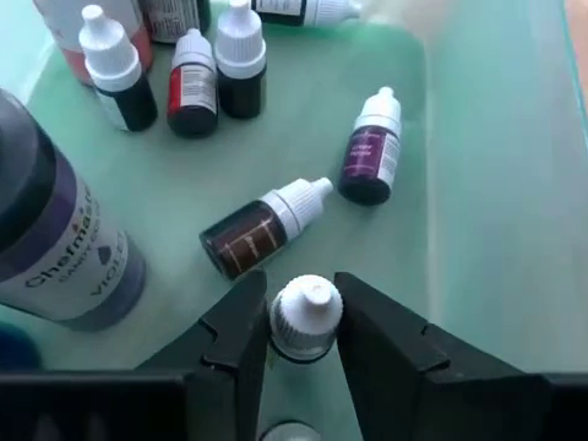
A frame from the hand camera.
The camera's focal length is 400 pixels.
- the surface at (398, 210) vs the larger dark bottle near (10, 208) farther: surface at (398, 210)
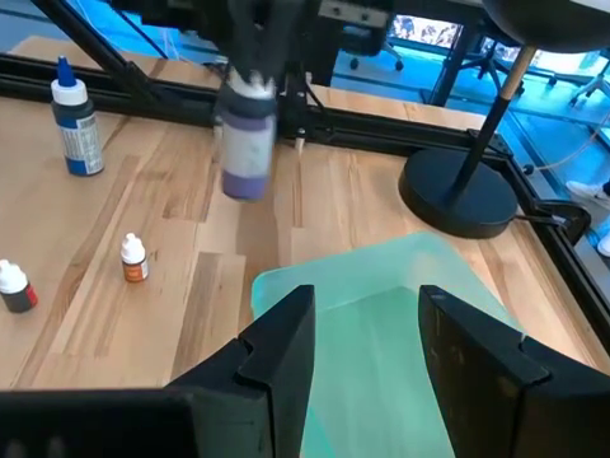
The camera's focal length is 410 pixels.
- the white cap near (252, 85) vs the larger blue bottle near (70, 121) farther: larger blue bottle
